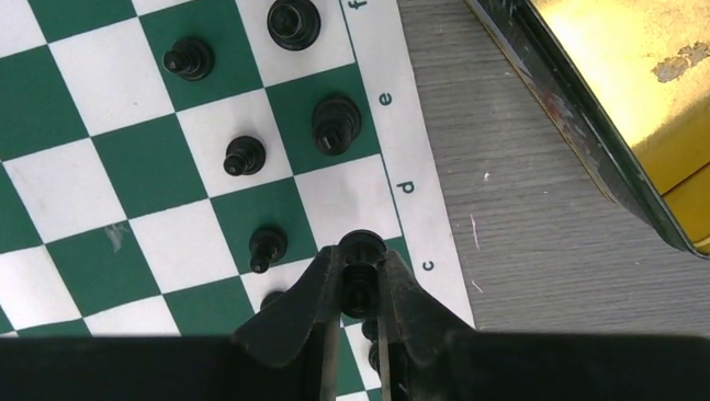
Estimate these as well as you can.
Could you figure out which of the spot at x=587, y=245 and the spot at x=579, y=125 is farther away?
The spot at x=587, y=245
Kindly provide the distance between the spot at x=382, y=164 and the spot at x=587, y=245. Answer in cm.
9.8 cm
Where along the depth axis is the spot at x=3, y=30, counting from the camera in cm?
18.0 cm
